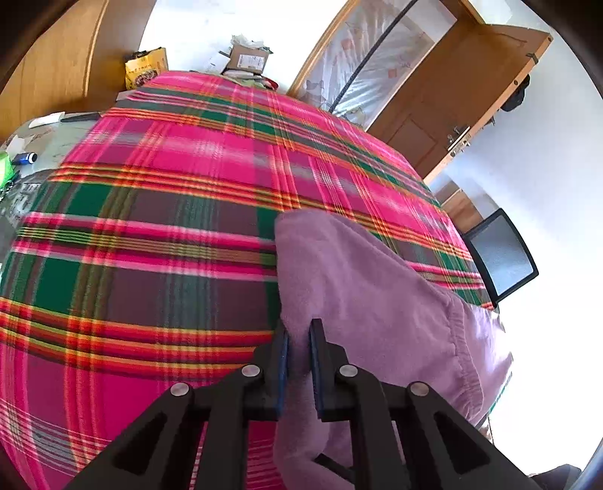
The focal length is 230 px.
**Depth check: which is nearer the camera, point (224, 94) or point (183, 335)?**
Point (183, 335).

**Depth check: which is nearer the camera, point (242, 166) or point (190, 196)?**
Point (190, 196).

**Depth check: which is nearer the camera, point (106, 258) or point (257, 105)?**
Point (106, 258).

